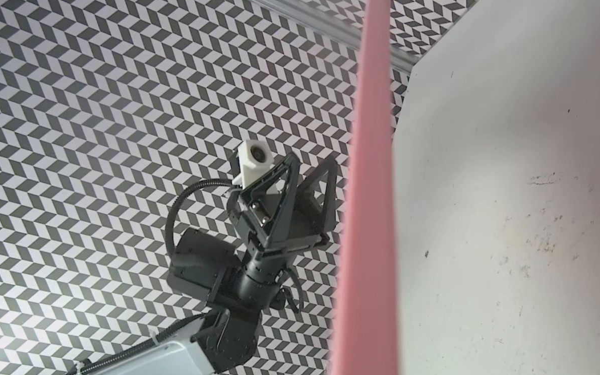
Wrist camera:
### How far from the camera would you say the surface at <323, 131> is?
A: 7.8 in
B: 30.7 in
C: 15.5 in
B

### Give the depth of the surface at <160, 214> relative to the camera.
A: 28.7 in
B: 13.6 in
C: 19.8 in
D: 9.3 in
A

### How far does the surface at <321, 221> lie from the point of view of this shot?
A: 26.5 in
B: 47.4 in
C: 84.7 in
D: 14.8 in
D

### Give the depth of the surface at <536, 92> relative to the camera.
A: 12.1 in
B: 23.5 in
A

### In terms of distance from the camera, does the surface at <276, 262> exceed the surface at <122, 98>?
A: Yes
B: No
B

### What is the distance between the camera and the surface at <16, 151>?
A: 49.2 in
B: 27.6 in
B

